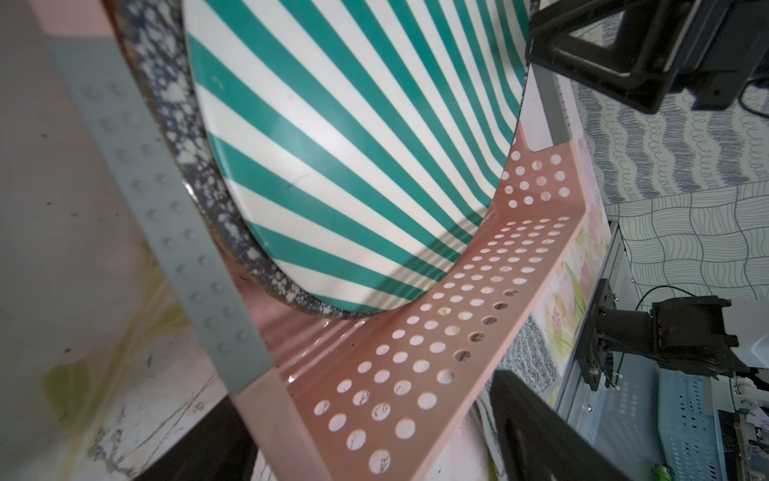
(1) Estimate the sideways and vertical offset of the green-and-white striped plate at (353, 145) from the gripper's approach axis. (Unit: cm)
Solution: 1.2 cm left / 6.6 cm up
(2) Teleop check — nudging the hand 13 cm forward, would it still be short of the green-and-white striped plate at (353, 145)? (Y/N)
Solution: N
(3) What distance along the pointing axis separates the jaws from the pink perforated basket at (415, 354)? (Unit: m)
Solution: ~0.044 m
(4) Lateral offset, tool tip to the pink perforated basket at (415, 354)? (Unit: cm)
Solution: 2.0 cm right
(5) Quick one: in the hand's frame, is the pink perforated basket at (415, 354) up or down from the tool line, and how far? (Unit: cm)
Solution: 3.6 cm down
